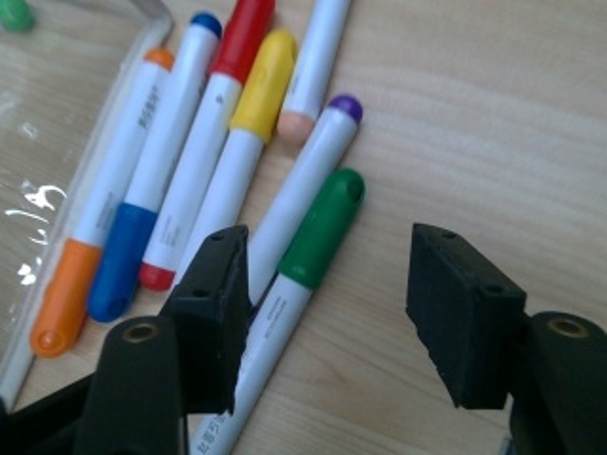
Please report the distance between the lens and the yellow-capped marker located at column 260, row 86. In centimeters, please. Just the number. 16.5
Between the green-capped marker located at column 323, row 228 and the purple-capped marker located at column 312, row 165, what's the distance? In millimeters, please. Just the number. 25
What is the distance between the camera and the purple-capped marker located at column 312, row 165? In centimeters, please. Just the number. 15.9
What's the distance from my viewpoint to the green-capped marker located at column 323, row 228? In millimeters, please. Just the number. 153
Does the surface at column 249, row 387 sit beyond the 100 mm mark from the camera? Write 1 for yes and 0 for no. 1
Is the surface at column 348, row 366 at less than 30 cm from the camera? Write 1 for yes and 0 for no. 1
